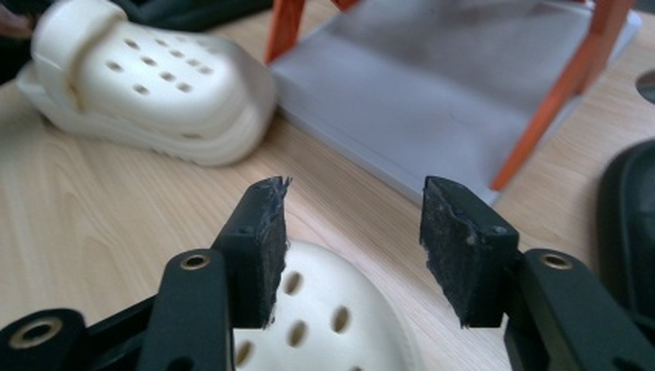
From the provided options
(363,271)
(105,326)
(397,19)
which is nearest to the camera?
(105,326)

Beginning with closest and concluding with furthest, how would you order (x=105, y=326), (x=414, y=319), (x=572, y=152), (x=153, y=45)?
(x=105, y=326), (x=414, y=319), (x=572, y=152), (x=153, y=45)

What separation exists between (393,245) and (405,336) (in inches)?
2.09

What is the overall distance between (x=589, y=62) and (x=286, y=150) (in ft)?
0.659

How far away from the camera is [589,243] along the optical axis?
0.189 m

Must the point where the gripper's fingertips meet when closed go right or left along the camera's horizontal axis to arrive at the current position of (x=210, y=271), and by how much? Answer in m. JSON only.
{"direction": "left", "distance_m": 0.031}

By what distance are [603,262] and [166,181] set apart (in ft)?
0.969

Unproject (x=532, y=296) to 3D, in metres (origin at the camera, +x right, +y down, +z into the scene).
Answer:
(0.038, 0.021, 0.062)

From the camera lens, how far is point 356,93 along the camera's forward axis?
0.931 feet

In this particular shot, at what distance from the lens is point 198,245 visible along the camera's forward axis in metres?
0.233

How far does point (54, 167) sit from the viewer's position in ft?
1.013

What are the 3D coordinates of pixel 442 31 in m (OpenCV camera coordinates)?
(0.109, -0.144, 0.313)

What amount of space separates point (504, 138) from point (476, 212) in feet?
0.574

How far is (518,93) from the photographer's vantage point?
0.824ft

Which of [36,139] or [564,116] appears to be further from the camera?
[36,139]

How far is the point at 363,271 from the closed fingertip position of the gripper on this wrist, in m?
0.101

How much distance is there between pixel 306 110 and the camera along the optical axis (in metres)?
0.284

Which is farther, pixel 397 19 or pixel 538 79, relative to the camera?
pixel 397 19

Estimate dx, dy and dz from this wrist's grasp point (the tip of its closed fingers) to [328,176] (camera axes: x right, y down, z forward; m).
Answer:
(-0.008, -0.013, 0.136)

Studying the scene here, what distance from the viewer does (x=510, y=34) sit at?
293 millimetres

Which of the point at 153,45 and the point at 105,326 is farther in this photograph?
the point at 153,45

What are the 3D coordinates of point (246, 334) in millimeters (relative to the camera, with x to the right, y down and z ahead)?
(-31, 57, 128)

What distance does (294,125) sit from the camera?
11.29 inches

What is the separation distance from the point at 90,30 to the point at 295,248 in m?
0.230

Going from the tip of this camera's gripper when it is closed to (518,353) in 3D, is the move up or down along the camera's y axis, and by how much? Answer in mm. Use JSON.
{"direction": "down", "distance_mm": 27}

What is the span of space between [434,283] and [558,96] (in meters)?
0.125

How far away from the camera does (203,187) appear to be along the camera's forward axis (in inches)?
10.34
